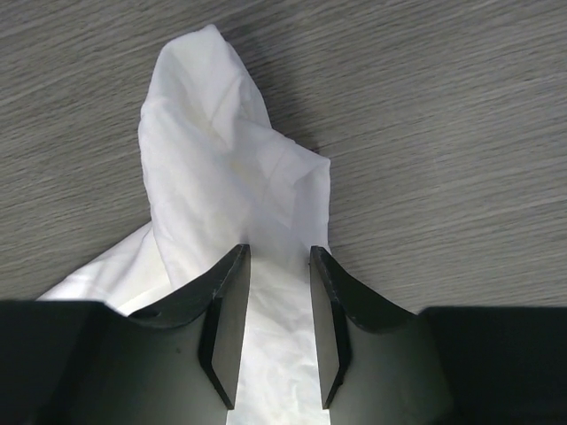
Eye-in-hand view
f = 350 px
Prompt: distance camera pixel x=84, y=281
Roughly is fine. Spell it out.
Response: twenty centimetres

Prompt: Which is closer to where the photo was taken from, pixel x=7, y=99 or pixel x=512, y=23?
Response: pixel x=512, y=23

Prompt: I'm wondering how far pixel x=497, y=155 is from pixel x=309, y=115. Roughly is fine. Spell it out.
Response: nine centimetres

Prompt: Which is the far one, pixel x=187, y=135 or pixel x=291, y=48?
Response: pixel x=291, y=48

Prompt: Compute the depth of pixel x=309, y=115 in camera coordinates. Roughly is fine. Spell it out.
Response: sixteen centimetres

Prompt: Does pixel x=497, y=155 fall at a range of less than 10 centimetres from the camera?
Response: no

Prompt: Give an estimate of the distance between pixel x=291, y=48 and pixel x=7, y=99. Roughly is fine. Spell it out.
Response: fifteen centimetres

